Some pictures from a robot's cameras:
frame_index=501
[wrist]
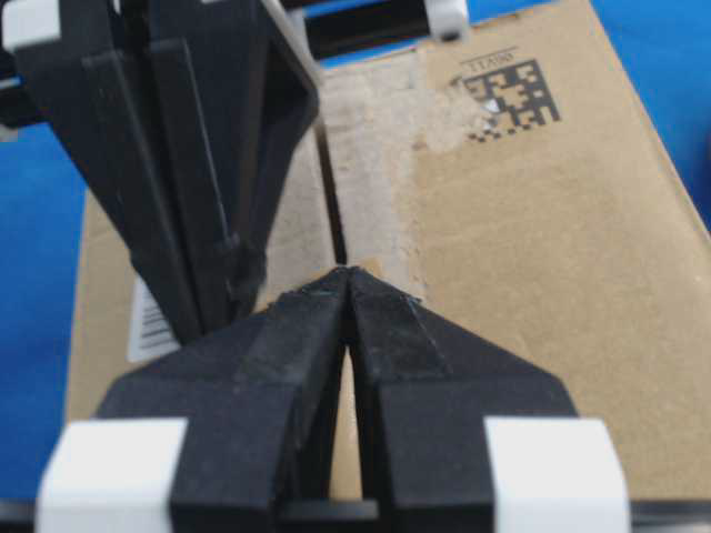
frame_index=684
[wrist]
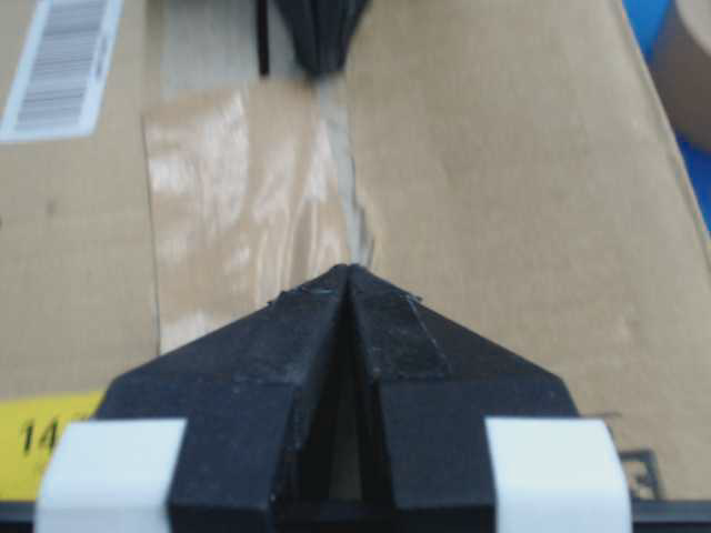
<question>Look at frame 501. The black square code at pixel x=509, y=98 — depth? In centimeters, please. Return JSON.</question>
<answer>{"result_cm": 24.9}</answer>
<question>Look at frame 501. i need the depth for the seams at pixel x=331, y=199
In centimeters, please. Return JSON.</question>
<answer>{"result_cm": 25.2}</answer>
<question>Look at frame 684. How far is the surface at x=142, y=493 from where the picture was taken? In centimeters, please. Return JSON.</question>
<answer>{"result_cm": 6.1}</answer>
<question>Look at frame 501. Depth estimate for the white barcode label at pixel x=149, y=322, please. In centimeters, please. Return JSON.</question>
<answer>{"result_cm": 24.6}</answer>
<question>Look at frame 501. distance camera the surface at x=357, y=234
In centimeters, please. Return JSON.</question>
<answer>{"result_cm": 23.7}</answer>
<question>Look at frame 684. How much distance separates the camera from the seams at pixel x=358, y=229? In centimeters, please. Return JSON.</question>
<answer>{"result_cm": 18.0}</answer>
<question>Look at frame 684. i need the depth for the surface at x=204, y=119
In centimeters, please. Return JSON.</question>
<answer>{"result_cm": 19.5}</answer>
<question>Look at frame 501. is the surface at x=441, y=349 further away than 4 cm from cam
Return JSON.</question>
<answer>{"result": true}</answer>
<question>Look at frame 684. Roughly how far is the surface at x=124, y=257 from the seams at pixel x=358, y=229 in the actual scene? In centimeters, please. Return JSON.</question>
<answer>{"result_cm": 6.1}</answer>
